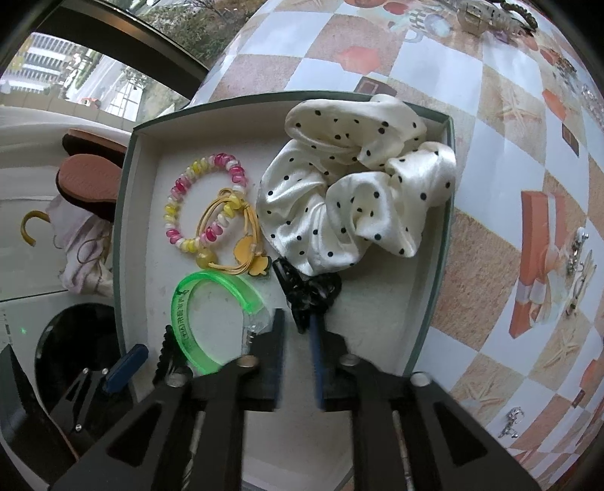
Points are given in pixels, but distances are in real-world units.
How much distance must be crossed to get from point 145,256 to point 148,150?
9.1 centimetres

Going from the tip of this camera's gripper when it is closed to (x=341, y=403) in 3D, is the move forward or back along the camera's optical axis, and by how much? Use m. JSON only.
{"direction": "back", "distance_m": 0.066}

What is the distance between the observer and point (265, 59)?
0.13 metres

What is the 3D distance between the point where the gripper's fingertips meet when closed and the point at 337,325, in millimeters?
23

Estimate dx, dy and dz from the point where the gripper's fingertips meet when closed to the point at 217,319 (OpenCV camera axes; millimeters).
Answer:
(-55, 6, 21)

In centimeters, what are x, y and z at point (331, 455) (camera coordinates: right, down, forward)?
(2.9, 15.9, 13.4)

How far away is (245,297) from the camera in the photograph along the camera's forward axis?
132 mm

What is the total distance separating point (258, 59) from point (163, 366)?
0.28m

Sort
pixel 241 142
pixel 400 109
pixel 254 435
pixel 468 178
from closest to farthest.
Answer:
pixel 400 109
pixel 468 178
pixel 241 142
pixel 254 435

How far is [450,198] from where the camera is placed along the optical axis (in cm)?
7.5

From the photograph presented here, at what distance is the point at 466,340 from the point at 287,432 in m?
0.14

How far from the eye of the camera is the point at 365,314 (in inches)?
4.79

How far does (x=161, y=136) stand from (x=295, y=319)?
6.41 inches

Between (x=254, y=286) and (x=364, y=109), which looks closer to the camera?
(x=364, y=109)

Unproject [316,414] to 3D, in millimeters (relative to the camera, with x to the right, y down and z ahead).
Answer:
(14, 109, 135)

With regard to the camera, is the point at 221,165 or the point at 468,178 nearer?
the point at 468,178

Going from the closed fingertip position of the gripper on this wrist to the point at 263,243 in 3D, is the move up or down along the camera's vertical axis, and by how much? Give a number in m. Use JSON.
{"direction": "up", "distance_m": 0.045}

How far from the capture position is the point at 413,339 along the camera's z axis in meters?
0.09

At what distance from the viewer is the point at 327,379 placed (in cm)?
7.0

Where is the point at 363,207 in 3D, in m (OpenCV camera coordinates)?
(0.025, -0.018, 0.082)

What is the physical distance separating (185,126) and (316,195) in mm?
106

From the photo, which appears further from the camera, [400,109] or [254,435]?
[254,435]

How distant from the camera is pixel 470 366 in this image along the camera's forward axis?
0.342 feet

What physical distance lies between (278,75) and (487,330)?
22.0 centimetres

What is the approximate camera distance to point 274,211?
0.12 metres

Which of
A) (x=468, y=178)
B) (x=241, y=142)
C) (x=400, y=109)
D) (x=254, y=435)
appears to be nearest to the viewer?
(x=400, y=109)

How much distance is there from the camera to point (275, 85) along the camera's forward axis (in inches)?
5.13
